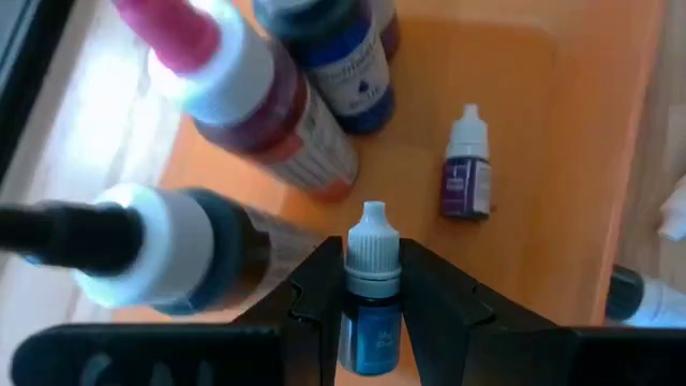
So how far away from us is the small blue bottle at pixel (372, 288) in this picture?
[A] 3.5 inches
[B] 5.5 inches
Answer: [A] 3.5 inches
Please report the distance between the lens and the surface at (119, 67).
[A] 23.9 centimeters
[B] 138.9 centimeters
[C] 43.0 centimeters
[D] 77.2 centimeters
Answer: [A] 23.9 centimeters
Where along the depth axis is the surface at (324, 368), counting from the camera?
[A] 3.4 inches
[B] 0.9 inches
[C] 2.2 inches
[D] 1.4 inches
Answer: [C] 2.2 inches
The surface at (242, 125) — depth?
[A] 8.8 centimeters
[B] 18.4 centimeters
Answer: [A] 8.8 centimeters
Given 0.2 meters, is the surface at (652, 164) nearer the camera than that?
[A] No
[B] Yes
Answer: [B] Yes
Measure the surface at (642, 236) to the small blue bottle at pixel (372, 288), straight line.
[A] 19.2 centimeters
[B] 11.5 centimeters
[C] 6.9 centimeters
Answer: [B] 11.5 centimeters
